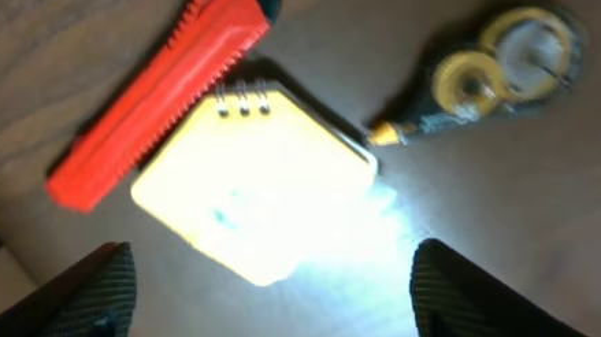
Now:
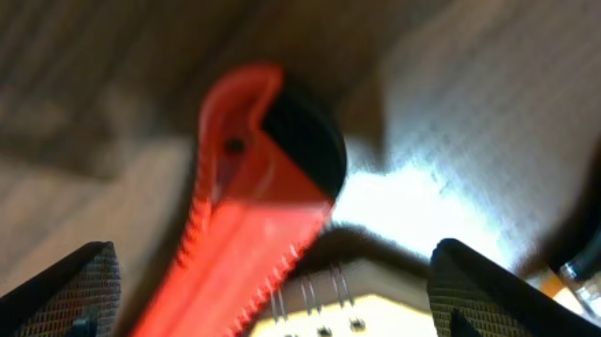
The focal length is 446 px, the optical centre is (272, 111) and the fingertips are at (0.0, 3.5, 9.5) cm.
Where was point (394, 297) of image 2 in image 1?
[290, 99]
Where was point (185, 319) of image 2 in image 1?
[163, 83]
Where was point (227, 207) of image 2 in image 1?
[208, 14]
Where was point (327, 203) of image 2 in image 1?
[267, 27]
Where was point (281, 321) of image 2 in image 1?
[220, 100]
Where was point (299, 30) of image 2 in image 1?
out of view
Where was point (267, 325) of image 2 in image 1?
[211, 100]
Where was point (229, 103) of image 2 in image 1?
out of view
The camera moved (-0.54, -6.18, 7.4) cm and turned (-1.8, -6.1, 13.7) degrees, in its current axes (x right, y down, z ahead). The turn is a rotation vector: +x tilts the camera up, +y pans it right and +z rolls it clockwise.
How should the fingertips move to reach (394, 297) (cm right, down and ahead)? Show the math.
Match in image 1: (290, 99)
Lens distortion: small
With the camera's turn undone = (290, 99) rotated by (1.8, 6.1, -13.7) degrees = (332, 75)
Parallax in y = 75 − 297 = -222 px
Pixels from centre = 75 − 111 = -36 px
Depth = (focal length × move down − pixels from centre × move ahead) ÷ parallax = (446 × (-6.18) − (-36) × 7.4) ÷ (-222) = (-2756.28 − (-266.4)) ÷ (-222) = -2489.88 ÷ (-222) = 11.2 cm
Right of the camera = (x − centre x) × depth ÷ focal length = (394 − 272) × 11.2 ÷ 446 = 3.1 cm
Down from the camera = (y − centre y) × depth ÷ focal length = (297 − 111) × 11.2 ÷ 446 = 4.7 cm
Offset = (right, down, depth) − fingertips = (3.1, 4.7, 11.2) − (0.0, 3.5, 9.5) = (3.1, 1.2, 1.7) cm
If I closed now, would that point be between the fingertips? no
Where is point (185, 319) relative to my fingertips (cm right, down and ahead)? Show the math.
Match in image 1: (163, 83)
Lens distortion: small
With the camera's turn undone = (163, 83) rotated by (1.8, 6.1, -13.7) degrees = (207, 90)
Parallax in y = 90 − 319 = -229 px
Pixels from centre = 90 − 111 = -21 px
Depth = (focal length × move down − pixels from centre × move ahead) ÷ parallax = (446 × (-6.18) − (-21) × 7.4) ÷ (-229) = (-2756.28 − (-155.4)) ÷ (-229) = -2600.88 ÷ (-229) = 11.4 cm
Right of the camera = (x − centre x) × depth ÷ focal length = (185 − 272) × 11.4 ÷ 446 = -2.2 cm
Down from the camera = (y − centre y) × depth ÷ focal length = (319 − 111) × 11.4 ÷ 446 = 5.3 cm
Offset = (right, down, depth) − fingertips = (-2.2, 5.3, 11.4) − (0.0, 3.5, 9.5) = (-2.2, 1.8, 1.9) cm
If I closed now, would that point be between the fingertips? no
